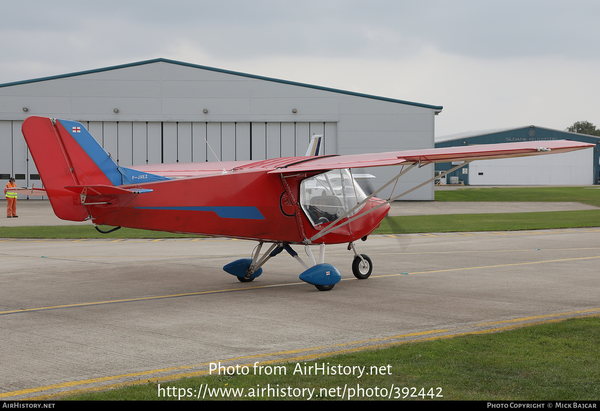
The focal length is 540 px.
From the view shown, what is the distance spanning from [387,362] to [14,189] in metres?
8.33

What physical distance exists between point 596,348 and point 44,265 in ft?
38.7

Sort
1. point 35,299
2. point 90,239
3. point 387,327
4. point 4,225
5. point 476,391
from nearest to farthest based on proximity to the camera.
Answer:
point 476,391
point 387,327
point 35,299
point 90,239
point 4,225

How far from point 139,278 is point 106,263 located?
2.73 metres

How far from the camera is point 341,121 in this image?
41.5 m

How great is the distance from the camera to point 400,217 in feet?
92.1

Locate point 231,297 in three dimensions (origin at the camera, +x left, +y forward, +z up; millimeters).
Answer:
(1174, 9258, -1584)

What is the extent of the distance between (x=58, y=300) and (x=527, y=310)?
7.45m

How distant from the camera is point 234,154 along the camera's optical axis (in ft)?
136

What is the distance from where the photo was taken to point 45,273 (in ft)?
38.6

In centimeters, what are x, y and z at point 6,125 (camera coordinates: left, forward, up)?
(2260, 4134, 615)

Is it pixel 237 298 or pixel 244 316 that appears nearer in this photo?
pixel 244 316

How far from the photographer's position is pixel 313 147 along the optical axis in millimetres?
20016

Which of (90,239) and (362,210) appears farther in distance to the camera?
(90,239)

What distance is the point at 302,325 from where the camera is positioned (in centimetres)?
723

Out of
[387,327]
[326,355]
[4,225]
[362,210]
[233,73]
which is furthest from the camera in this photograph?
[233,73]

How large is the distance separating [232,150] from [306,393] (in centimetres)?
3771

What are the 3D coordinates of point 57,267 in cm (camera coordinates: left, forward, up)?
(573, 1267, -145)

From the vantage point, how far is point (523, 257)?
1427 cm

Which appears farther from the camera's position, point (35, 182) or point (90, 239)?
point (35, 182)

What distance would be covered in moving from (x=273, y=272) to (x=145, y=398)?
24.8 feet

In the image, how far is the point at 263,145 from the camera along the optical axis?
136ft

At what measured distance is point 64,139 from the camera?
8.61 m
